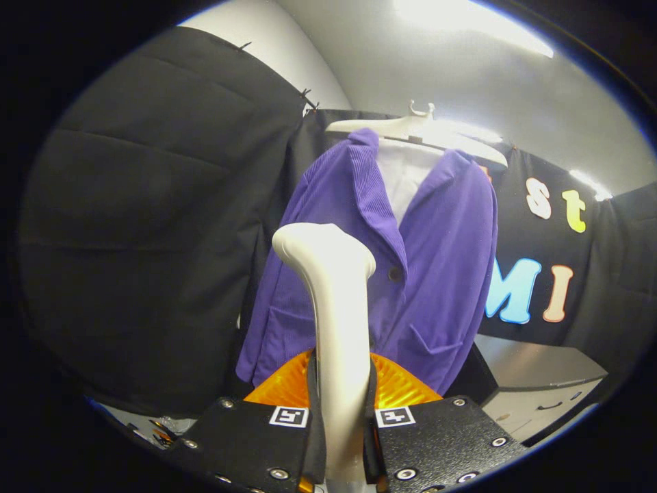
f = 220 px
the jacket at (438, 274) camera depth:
286 mm.
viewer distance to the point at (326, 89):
1946 mm.
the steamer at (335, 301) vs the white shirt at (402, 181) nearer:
The steamer.
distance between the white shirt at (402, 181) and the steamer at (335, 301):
305 mm.
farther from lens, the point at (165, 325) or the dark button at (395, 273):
The point at (165, 325).
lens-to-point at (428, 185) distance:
305 mm.
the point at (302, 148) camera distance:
999 mm.
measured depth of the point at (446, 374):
272 mm.
